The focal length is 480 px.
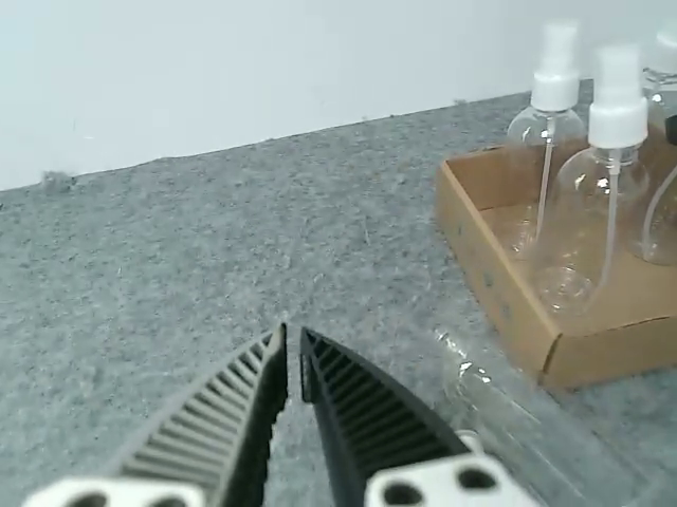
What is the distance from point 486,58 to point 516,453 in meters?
0.43

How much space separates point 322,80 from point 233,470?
48.5 centimetres

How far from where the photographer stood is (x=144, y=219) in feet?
1.40

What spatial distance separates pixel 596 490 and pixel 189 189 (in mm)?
388

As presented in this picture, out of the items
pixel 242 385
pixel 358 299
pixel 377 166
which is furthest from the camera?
pixel 377 166

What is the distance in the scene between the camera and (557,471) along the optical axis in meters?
0.23

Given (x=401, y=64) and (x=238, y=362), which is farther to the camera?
(x=401, y=64)

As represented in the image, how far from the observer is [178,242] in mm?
399

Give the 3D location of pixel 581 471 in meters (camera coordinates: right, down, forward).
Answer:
(0.119, 0.106, 0.234)

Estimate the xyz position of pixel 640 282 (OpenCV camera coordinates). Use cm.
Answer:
(20.4, 1.8, 32.2)

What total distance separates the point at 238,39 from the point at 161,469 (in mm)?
458

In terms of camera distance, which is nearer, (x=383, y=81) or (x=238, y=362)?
(x=238, y=362)

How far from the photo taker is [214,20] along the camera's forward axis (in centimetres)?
44.2

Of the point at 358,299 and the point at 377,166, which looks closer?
the point at 358,299

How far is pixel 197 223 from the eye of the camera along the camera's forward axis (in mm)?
415

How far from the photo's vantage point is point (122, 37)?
437mm

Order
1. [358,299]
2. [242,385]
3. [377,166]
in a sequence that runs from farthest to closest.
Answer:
[377,166]
[358,299]
[242,385]

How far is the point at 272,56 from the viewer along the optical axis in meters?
0.48

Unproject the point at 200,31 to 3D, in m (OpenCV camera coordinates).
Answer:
(-0.128, -0.210, 0.447)

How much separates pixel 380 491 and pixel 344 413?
1.03 inches

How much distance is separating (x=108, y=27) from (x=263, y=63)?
14.2 centimetres

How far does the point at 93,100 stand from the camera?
1.541 feet

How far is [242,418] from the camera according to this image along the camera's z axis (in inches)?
3.54
